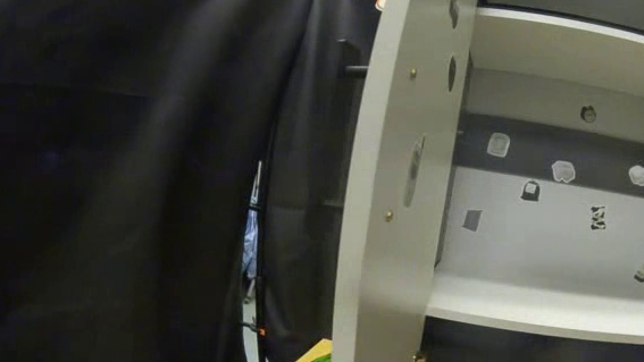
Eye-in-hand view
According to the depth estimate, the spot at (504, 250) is 59.8 cm from the camera.
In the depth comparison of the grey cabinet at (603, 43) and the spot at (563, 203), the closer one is the grey cabinet at (603, 43).
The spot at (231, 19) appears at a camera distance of 66.4 cm.
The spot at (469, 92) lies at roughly 63.6 cm from the camera.
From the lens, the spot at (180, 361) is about 62.5 cm away.
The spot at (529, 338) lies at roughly 51.1 cm from the camera.
